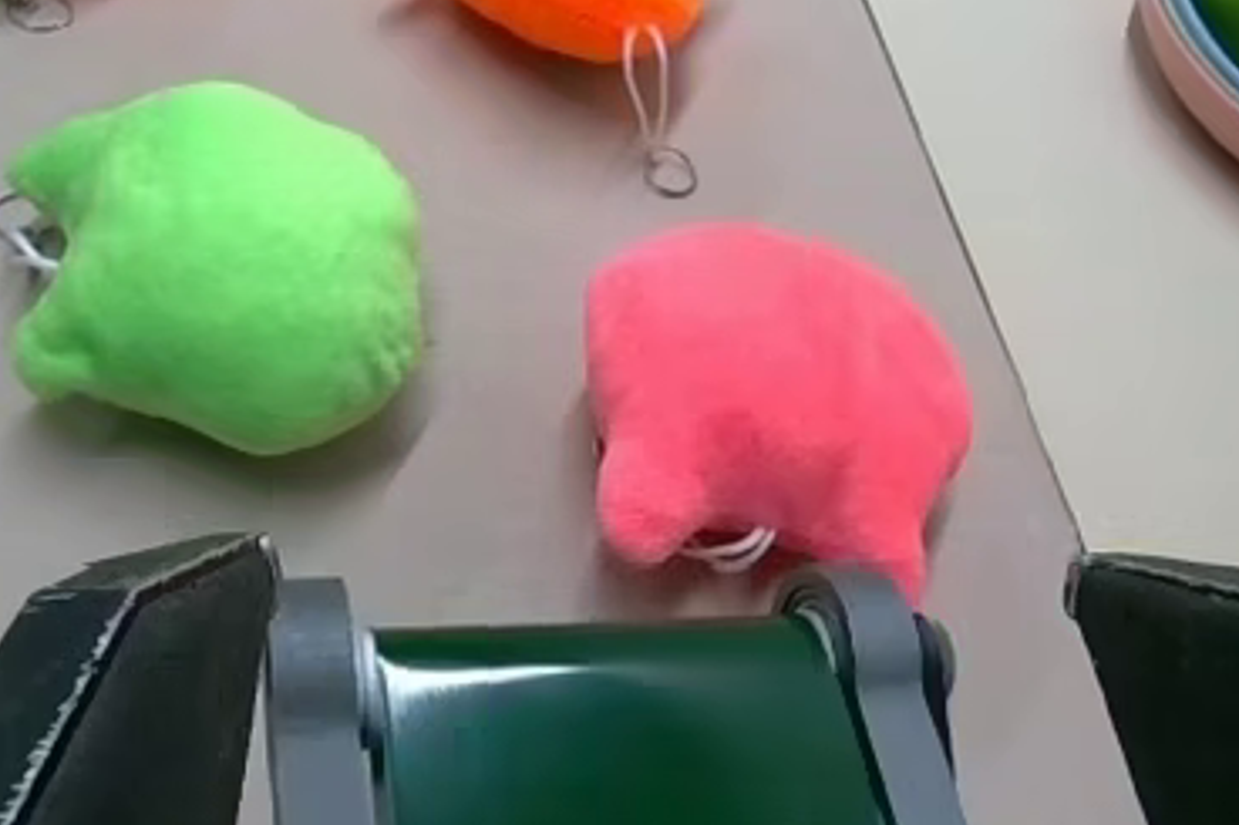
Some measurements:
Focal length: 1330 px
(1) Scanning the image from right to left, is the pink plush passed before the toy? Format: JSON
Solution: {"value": "yes"}
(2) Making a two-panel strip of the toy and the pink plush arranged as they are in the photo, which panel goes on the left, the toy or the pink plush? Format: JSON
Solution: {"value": "the toy"}
